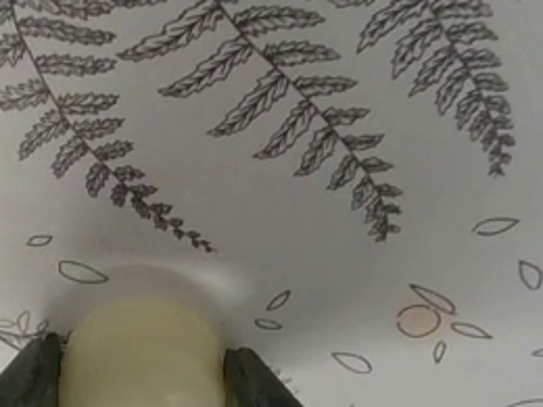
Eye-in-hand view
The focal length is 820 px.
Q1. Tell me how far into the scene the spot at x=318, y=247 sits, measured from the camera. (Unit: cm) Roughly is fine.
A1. That's 14cm.

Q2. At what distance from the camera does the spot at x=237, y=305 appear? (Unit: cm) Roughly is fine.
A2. I'd estimate 14cm.

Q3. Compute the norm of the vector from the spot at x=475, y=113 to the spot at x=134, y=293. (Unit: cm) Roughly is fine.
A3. Around 6cm.

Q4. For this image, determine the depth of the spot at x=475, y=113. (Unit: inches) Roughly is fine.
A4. Close to 5in.

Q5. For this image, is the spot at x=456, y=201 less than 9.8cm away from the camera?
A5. nope

